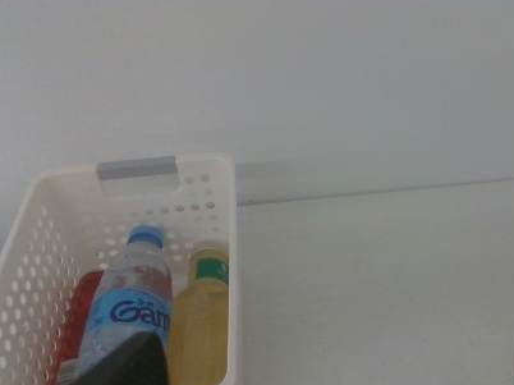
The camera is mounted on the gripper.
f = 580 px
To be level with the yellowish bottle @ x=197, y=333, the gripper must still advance 0.323 meters.
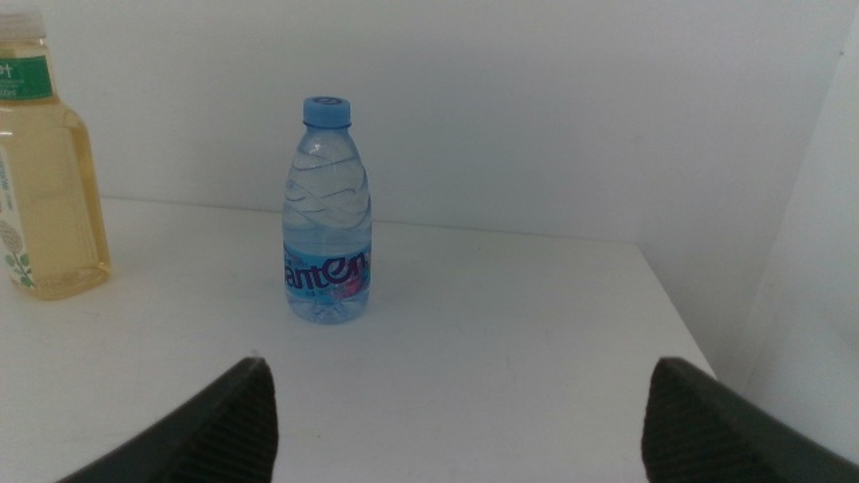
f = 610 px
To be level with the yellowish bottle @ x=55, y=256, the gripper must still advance 0.314 meters.
